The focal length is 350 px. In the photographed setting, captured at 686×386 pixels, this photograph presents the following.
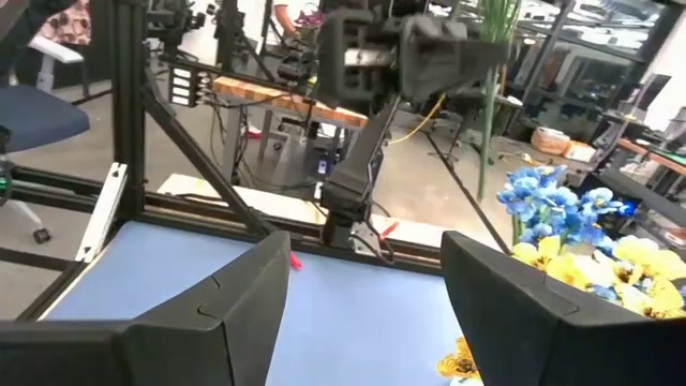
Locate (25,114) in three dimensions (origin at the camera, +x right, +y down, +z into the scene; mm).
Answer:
(-1338, -317, 1457)

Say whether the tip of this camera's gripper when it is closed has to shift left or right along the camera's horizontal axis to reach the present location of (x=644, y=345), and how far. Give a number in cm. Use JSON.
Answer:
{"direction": "right", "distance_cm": 2.8}

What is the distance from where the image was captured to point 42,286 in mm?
442

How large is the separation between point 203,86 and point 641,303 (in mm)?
1805

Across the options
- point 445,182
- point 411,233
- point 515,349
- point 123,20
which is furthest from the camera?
point 445,182

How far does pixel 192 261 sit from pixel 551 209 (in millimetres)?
492

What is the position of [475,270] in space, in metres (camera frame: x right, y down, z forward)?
(0.033, 0.020, 0.084)

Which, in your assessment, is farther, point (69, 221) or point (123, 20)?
point (69, 221)

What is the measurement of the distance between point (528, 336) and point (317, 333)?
457 millimetres

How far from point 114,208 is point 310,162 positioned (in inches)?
86.17

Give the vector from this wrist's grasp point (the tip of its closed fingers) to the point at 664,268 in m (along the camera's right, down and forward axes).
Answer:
(0.167, 0.025, 0.080)

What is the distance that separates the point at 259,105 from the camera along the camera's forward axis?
1.642m

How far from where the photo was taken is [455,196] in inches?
121.21

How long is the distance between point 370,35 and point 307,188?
6.735ft

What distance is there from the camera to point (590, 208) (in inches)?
12.58

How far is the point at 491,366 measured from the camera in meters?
0.079

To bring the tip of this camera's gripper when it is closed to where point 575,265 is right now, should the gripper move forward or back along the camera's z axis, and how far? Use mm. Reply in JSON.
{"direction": "forward", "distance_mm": 67}

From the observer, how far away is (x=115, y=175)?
0.538 meters

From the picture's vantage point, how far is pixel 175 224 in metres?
0.601

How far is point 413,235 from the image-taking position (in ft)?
2.516

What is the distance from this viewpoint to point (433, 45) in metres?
0.259

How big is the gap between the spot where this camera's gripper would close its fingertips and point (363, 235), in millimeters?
575

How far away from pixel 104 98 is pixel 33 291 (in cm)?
355.6

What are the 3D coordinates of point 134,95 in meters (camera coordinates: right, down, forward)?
(-0.299, -0.135, 0.500)

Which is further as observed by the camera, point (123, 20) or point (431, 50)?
point (123, 20)

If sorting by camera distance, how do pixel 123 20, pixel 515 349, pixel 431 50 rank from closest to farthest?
pixel 515 349
pixel 431 50
pixel 123 20

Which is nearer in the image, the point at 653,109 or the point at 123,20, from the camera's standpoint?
the point at 123,20
